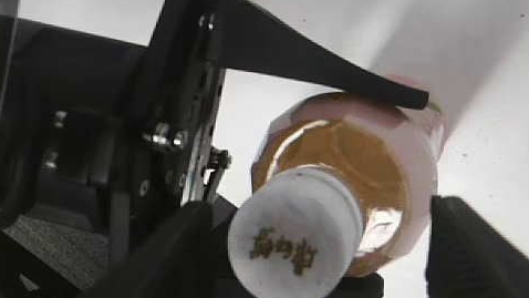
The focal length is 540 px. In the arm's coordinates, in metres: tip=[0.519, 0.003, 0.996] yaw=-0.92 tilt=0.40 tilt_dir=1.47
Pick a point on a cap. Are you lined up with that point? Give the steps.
Cap: at (294, 235)
Spot straight below the gripper: (323, 238)
Offset right in the picture ≈ -0.006 m
Offset up in the picture ≈ 0.000 m
Picture right, in the arm's axes = (cos(yaw), sin(yaw)) = (cos(-0.92), sin(-0.92)) = (0.606, -0.796)
Picture up, in the arm's axes = (-sin(yaw), cos(yaw)) = (0.796, 0.606)
Move = offset right × picture right + offset up × picture up = -0.006 × (0.606, -0.796) + 0.000 × (0.796, 0.606) = (-0.004, 0.005) m
Target = tip + move = (0.519, 0.003) + (-0.004, 0.005) = (0.515, 0.008) m
Distance to move = √((-0.004)² + 0.005²) = 0.006 m
Lined up (within 0.02 m)? 0.006 < 0.02, so yes
